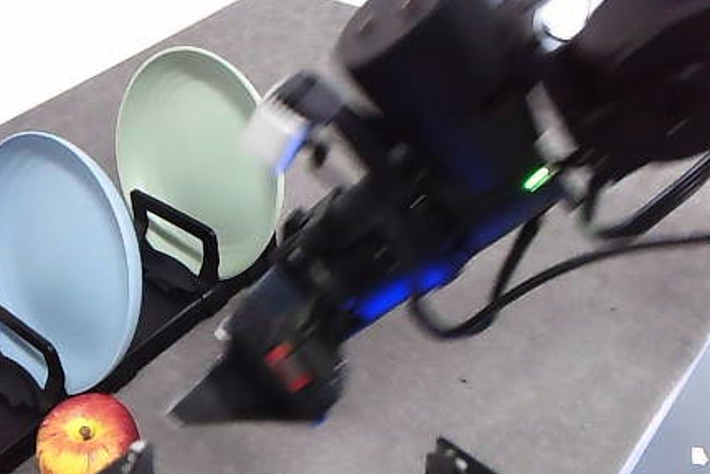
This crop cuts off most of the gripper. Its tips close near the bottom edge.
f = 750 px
How much space is there between your fingertips and the apple at pixel <88, 430> in millimeters? 406
